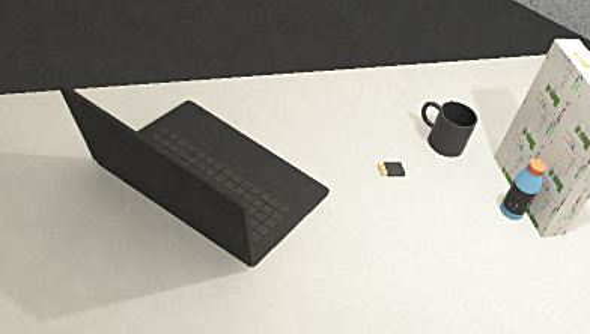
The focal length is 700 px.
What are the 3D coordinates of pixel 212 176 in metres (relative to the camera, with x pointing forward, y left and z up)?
(1.169, 0.127, -0.015)

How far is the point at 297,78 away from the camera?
1.406 meters

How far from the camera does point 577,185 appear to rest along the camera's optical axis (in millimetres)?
1120

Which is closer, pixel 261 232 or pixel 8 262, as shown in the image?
pixel 8 262

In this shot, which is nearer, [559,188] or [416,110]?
[559,188]

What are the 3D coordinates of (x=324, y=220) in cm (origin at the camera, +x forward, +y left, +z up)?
(116.0, -5.0, -8.7)

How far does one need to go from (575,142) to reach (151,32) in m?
1.989

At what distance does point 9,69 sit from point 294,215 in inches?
65.92

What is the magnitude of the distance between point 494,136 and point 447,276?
0.399 meters

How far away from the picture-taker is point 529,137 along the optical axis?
1.232 metres

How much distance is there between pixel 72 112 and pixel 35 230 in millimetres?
174

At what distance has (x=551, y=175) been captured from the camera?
1176 millimetres

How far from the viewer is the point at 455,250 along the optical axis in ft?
3.813

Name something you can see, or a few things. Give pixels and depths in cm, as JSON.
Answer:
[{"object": "mug", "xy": [446, 133], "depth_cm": 128.9}, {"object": "laptop", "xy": [214, 157], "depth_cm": 120.0}, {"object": "box", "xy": [566, 134], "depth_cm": 113.0}, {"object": "bottle", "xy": [523, 190], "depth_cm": 118.6}]

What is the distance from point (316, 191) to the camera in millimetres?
1185

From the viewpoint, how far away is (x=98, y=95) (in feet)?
4.171

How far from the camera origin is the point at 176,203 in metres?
1.061
